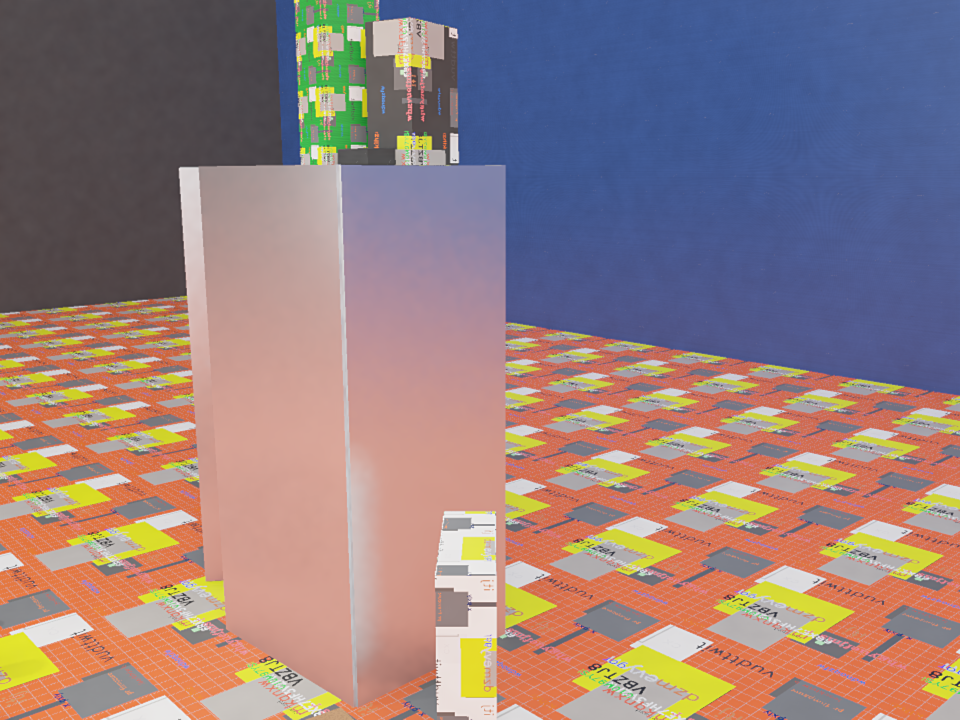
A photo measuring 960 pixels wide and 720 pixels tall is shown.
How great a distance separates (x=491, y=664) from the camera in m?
0.866

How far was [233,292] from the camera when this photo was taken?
1.114 meters

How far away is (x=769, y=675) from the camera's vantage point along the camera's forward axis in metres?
1.124

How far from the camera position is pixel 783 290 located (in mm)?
2848

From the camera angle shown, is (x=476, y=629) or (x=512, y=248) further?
(x=512, y=248)

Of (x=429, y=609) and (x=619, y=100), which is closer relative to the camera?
(x=429, y=609)

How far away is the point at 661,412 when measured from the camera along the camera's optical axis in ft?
7.703

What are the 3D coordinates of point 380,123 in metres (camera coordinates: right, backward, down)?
(-0.110, -1.061, -0.263)

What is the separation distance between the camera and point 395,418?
104.3cm

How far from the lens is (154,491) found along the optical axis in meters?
1.782

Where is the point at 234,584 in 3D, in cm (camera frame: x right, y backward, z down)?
(-31.1, -121.1, 28.5)

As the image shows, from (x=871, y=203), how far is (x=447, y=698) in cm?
218.9

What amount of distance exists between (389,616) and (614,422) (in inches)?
49.64

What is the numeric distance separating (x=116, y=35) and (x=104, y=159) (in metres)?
0.544

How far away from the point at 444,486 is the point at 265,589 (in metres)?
0.260

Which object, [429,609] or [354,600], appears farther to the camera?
[429,609]

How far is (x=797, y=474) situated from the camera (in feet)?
6.120
